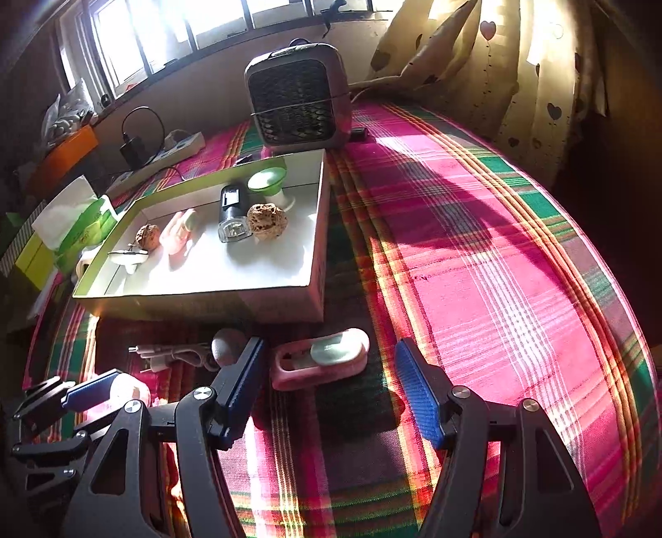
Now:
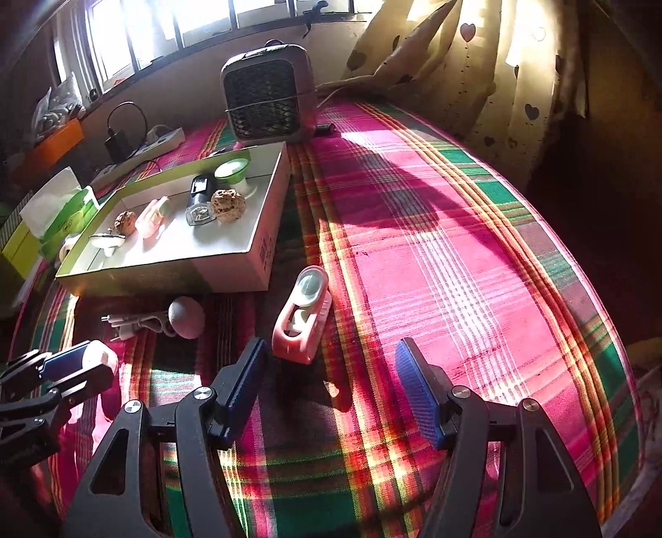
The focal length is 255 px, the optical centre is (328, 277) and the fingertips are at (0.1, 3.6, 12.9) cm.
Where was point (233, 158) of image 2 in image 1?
[267, 167]
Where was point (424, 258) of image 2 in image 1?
[483, 282]
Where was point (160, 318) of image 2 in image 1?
[199, 352]
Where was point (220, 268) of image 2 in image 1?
[270, 301]
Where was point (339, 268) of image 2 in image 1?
[399, 295]
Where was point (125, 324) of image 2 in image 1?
[157, 355]
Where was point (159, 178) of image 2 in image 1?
[183, 188]
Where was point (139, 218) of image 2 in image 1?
[163, 233]
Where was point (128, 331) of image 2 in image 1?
[161, 363]
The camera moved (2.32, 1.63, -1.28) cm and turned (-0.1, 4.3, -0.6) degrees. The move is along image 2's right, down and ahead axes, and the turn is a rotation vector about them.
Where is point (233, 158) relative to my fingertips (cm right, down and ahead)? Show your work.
Same point in image 1: (267, 167)
Lens distortion: too large to triangulate
Depth by eye ≈ 22.2 cm
Right of the camera ≈ -9.5 cm
Down from the camera ≈ -11.9 cm
From the fingertips = (right, down, depth) - fingertips = (-9.5, -11.9, 22.2) - (0.1, 3.6, 12.9) = (-9.6, -15.5, 9.3) cm
Between the fingers? no
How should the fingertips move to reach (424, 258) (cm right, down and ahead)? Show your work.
Same point in image 1: (483, 282)
Lens distortion: too large to triangulate
Depth by eye ≈ 15.8 cm
Right of the camera ≈ 6.3 cm
Down from the camera ≈ -1.3 cm
From the fingertips = (right, down, depth) - fingertips = (6.3, -1.3, 15.8) - (0.1, 3.6, 12.9) = (6.2, -4.9, 2.9) cm
Between the fingers? no
